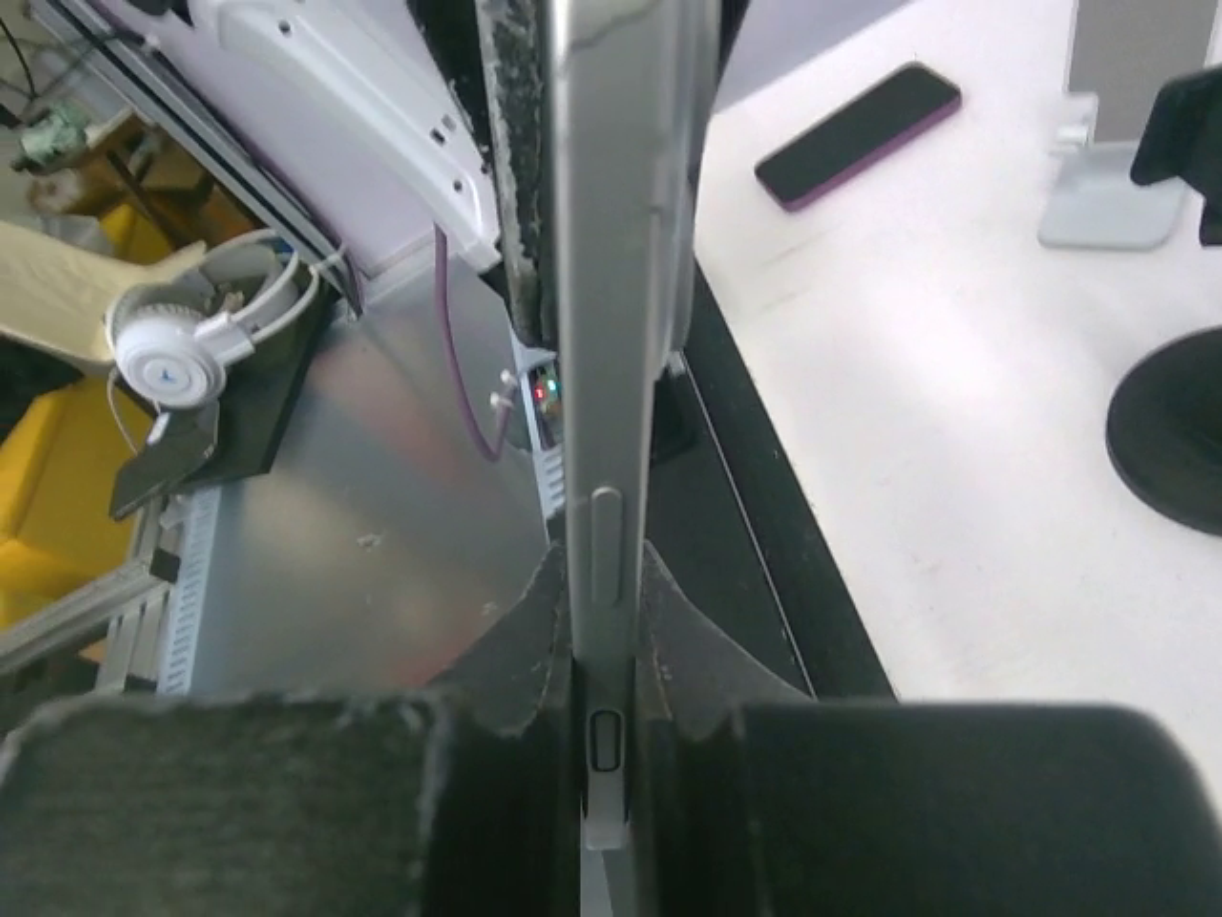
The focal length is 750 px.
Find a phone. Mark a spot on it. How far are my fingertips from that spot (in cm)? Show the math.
Where the fingertips would meet: pixel (606, 557), depth: about 14.9 cm
Phone: pixel (902, 106), depth: about 54.9 cm
Forward = object depth - fingertip depth = 54.9 - 14.9 = 40.0 cm
Right of the fingertips: about 21.6 cm
Down from the fingertips: about -28.7 cm
Straight-line distance = sqrt(forward^2 + right^2 + down^2) = sqrt(40.0^2 + 21.6^2 + (-28.7)^2) = 53.8 cm
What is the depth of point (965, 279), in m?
0.46
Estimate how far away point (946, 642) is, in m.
0.36
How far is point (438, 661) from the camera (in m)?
0.49
